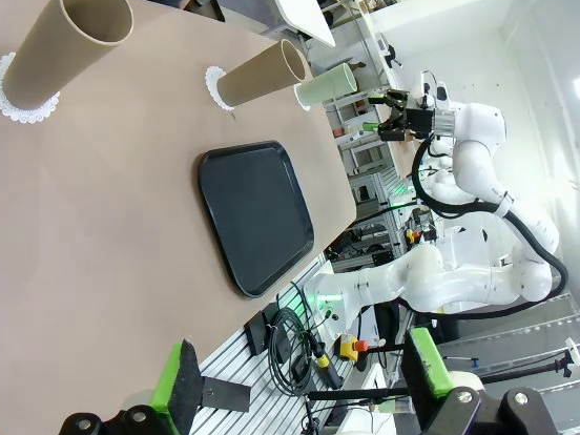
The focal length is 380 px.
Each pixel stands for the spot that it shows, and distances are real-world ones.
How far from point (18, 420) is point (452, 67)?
5.081 metres

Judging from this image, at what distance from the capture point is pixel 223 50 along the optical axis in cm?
76.5

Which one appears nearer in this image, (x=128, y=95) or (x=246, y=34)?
(x=128, y=95)

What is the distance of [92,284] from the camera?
0.392m

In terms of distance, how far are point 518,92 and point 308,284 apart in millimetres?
4395

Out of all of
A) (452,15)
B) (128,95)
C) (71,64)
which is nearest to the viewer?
(71,64)

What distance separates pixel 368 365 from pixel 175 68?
1196 mm

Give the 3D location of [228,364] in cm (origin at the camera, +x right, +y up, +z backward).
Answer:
(-13.1, -31.5, -76.9)

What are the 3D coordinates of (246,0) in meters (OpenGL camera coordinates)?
(-0.333, 1.740, -2.696)

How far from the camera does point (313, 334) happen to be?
3.516 ft

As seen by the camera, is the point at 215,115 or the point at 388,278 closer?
the point at 215,115

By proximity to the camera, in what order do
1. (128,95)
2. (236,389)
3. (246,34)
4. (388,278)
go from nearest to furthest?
(128,95), (236,389), (246,34), (388,278)

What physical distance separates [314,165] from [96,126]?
2.213ft

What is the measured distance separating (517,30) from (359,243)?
345.9 centimetres

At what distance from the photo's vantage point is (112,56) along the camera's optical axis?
0.487m

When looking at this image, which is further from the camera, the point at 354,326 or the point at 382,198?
the point at 382,198

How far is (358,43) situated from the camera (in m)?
3.819

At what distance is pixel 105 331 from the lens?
38.9cm

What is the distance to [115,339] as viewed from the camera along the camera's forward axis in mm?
398

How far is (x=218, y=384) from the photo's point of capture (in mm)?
704

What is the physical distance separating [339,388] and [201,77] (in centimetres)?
99.0

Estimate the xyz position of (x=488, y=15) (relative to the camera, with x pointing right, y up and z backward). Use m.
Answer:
(2.343, 2.386, -3.610)

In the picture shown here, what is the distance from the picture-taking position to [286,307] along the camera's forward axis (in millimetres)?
1011
